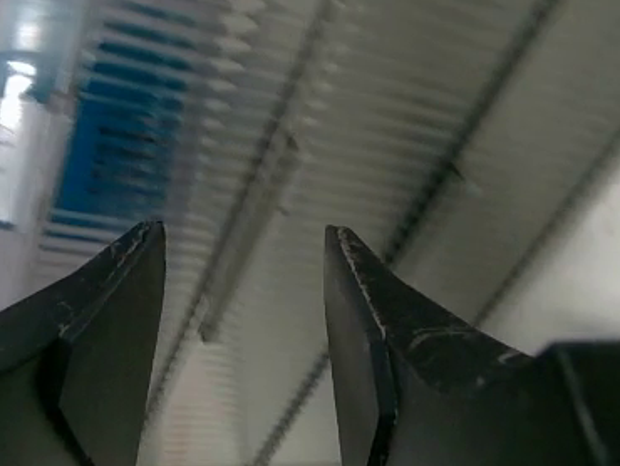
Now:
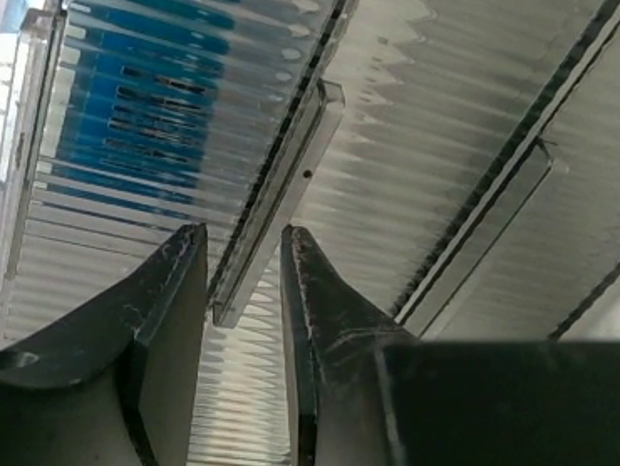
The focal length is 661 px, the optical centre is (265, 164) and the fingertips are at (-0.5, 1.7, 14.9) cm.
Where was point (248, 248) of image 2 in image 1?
[227, 278]
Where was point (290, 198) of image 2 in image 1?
[262, 230]
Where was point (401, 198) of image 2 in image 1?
[352, 222]
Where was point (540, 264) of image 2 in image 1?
[463, 266]
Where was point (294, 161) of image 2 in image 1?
[266, 199]
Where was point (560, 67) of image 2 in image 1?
[468, 111]
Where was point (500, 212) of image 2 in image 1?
[431, 227]
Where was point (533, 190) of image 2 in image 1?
[456, 208]
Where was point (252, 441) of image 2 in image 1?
[218, 442]
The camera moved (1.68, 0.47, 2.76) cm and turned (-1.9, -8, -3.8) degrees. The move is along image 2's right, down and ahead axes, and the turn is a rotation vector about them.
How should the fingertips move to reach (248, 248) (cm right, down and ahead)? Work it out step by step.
Same point in image 1: (227, 278)
Lens distortion: small
With the camera's turn undone = (227, 278) rotated by (1.9, 8, 3.8) degrees = (313, 256)
Parallax in x = 313 - 248 = 65 px
Pixels from centre = 313 - 265 = 48 px
Depth = (focal length * move right - pixels from centre * move ahead) / parallax = (661 * 1.68 - 48 * 2.76) / 65 = (1110.48 - 132.48) / 65 = 978 / 65 = 15.0 cm
Right of the camera = (x - centre x) * depth / focal length = (248 - 265) * 15.0 / 661 = -0.4 cm
Down from the camera = (y - centre y) * depth / focal length = (248 - 164) * 15.0 / 661 = 1.9 cm
Offset = (right, down, depth) - fingertips = (-0.4, 1.9, 15.0) - (-0.5, 1.7, 14.9) = (0.1, 0.2, 0.1) cm
Between the fingers? yes
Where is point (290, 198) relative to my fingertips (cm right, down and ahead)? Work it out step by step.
Same point in image 1: (262, 230)
Lens distortion: small
With the camera's turn undone = (262, 230) rotated by (1.9, 8, 3.8) degrees = (351, 211)
Parallax in x = 351 - 290 = 61 px
Pixels from centre = 351 - 265 = 86 px
Depth = (focal length * move right - pixels from centre * move ahead) / parallax = (661 * 1.68 - 86 * 2.76) / 61 = (1110.48 - 237.36) / 61 = 873.12 / 61 = 14.3 cm
Right of the camera = (x - centre x) * depth / focal length = (290 - 265) * 14.3 / 661 = 0.5 cm
Down from the camera = (y - centre y) * depth / focal length = (198 - 164) * 14.3 / 661 = 0.7 cm
Offset = (right, down, depth) - fingertips = (0.5, 0.7, 14.3) - (-0.5, 1.7, 14.9) = (1.0, -1.0, -0.6) cm
Between the fingers? maybe
